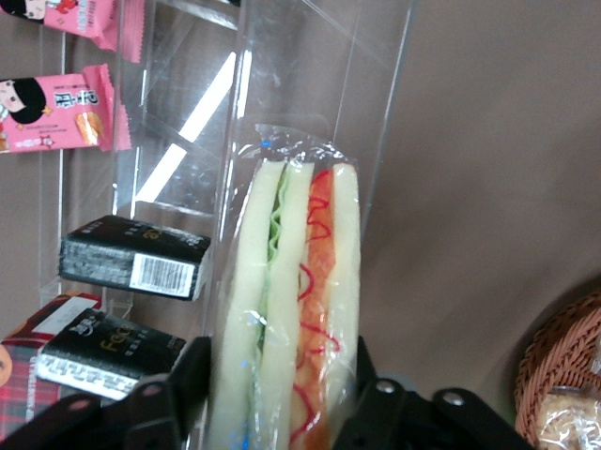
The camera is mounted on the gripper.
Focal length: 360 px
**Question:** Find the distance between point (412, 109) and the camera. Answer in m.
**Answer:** approx. 0.321 metres

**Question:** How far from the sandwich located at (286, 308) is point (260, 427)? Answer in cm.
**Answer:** approx. 4.0 centimetres

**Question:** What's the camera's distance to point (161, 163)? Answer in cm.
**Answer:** approx. 32.1 centimetres

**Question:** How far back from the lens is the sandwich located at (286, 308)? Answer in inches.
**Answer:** approx. 5.3 inches

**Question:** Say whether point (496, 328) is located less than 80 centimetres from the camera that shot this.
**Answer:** yes

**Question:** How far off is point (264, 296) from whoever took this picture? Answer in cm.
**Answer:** approx. 13.8 centimetres

